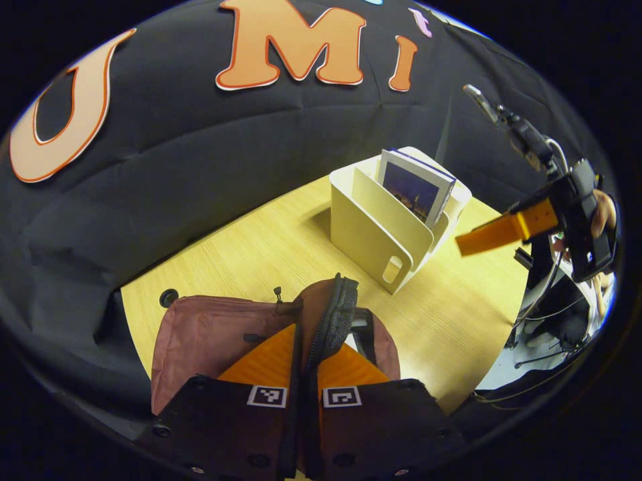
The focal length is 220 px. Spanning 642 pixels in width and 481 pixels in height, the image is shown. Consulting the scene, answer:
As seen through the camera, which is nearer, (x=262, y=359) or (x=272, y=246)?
(x=262, y=359)

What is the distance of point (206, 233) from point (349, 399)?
588 millimetres

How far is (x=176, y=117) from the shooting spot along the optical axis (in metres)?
0.233

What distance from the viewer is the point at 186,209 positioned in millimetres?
392

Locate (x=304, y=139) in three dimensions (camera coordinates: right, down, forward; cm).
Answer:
(-3.4, -27.8, 46.7)

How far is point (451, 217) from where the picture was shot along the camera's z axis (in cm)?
47.0

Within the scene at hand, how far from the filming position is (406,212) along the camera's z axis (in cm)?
39.0

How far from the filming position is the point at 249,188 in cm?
48.2

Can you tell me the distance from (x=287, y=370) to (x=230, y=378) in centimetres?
2.7

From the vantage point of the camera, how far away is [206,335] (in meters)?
0.276

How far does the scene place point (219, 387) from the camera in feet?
0.187

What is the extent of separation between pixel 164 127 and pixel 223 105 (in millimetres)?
111

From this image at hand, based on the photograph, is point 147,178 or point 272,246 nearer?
point 147,178

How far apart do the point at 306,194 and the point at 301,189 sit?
34 millimetres

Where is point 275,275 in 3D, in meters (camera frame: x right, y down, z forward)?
(-0.100, 0.089, 0.462)

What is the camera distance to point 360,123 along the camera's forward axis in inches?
20.81

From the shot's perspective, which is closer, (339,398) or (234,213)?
(339,398)

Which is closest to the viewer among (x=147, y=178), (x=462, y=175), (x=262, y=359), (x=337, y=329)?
(x=262, y=359)

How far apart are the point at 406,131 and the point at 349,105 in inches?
15.53

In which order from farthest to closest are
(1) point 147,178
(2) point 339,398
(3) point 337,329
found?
(1) point 147,178 > (3) point 337,329 > (2) point 339,398

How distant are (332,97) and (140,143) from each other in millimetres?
423

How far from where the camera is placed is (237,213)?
0.530 metres

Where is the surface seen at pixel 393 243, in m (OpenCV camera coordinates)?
(0.126, 0.006, 0.355)
